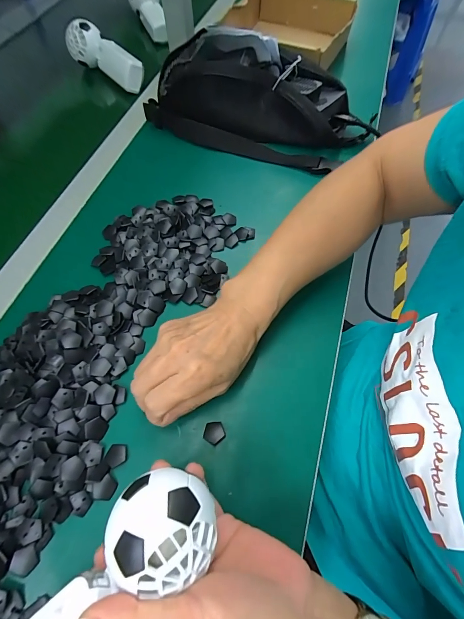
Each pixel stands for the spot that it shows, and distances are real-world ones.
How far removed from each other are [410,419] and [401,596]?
0.478 feet

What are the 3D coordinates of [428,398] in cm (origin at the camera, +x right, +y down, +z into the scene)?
(13.1, 5.9, 20.1)

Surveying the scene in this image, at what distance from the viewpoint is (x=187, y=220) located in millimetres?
365

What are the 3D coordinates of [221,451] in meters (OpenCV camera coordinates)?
(-0.009, 0.124, 0.263)

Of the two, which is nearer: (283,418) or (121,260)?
(283,418)

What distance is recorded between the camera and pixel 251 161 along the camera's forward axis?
1.432ft

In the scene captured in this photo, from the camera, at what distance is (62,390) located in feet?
0.891

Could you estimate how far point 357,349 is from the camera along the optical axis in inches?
14.00

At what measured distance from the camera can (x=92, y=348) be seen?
0.299m

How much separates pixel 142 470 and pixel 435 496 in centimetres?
21.2

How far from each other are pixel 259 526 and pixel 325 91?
1.693 feet

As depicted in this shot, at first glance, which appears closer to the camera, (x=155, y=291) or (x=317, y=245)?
(x=317, y=245)

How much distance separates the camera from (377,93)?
1.304 m

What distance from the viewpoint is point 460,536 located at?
15.5cm

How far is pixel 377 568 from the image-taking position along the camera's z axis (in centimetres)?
24.8

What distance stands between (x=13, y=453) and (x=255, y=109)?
0.481 m

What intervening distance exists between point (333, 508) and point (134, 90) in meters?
0.660

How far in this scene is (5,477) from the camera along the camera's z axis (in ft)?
0.814

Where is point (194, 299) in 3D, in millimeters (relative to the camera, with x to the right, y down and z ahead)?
(-41, -11, 327)

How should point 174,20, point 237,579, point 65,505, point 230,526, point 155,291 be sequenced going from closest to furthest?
point 237,579
point 230,526
point 65,505
point 155,291
point 174,20

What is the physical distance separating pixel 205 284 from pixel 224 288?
2.24 inches

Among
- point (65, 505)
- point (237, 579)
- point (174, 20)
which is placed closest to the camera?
point (237, 579)

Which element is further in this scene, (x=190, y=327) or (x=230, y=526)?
(x=190, y=327)
